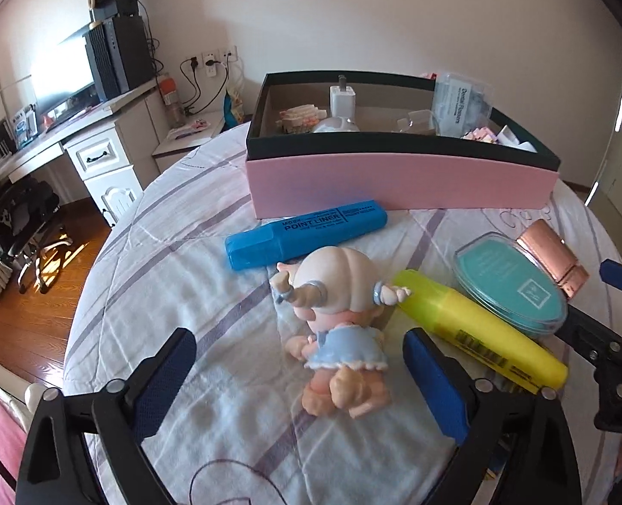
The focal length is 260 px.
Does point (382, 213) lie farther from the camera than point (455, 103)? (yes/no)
No.
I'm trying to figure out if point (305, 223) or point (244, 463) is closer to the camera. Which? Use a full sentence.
The nearer to the camera, of point (305, 223) and point (244, 463), is point (244, 463).
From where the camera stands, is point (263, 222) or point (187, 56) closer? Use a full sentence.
Of point (187, 56) and point (263, 222), the one nearer the lens is point (263, 222).
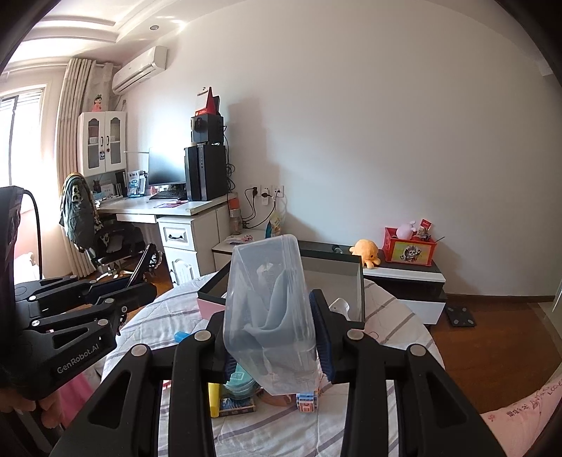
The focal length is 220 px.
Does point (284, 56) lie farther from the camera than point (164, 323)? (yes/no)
Yes.
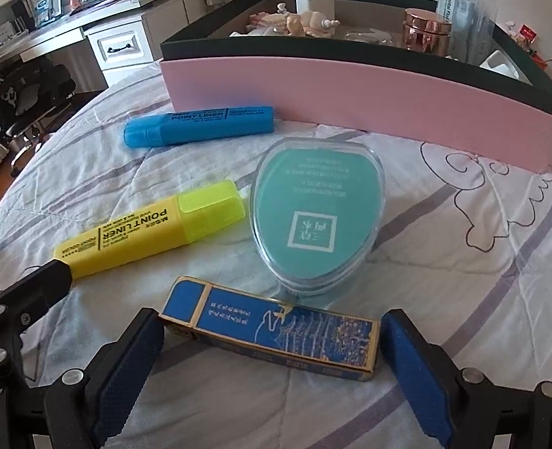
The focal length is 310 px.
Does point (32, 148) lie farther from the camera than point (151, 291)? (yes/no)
Yes.
